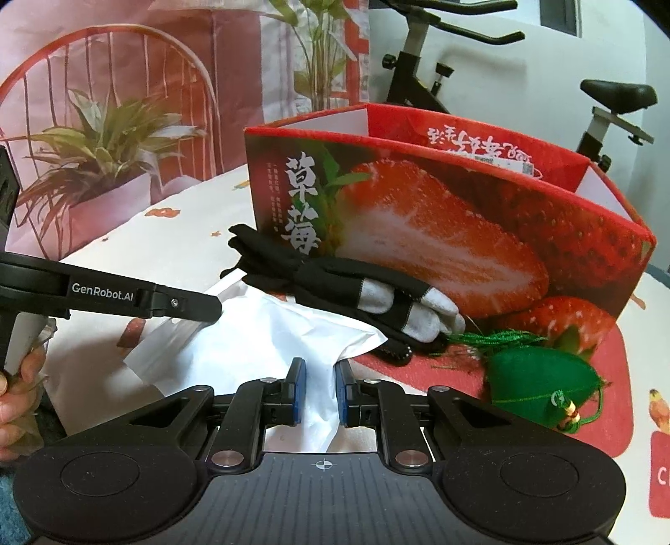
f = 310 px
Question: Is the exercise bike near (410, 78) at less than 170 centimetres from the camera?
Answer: yes

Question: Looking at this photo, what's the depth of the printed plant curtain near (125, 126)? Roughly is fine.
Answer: Seen from the camera, the printed plant curtain near (125, 126) lies at a depth of 0.33 metres.

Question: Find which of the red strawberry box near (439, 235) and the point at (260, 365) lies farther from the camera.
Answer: Ranking the red strawberry box near (439, 235) and the point at (260, 365) by depth, the farther comes out as the red strawberry box near (439, 235).

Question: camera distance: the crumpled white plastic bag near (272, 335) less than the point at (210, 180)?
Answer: yes

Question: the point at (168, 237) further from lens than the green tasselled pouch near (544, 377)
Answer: yes

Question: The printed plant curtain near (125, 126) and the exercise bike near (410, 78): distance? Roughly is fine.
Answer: The straight-line distance between the printed plant curtain near (125, 126) and the exercise bike near (410, 78) is 0.79 metres.

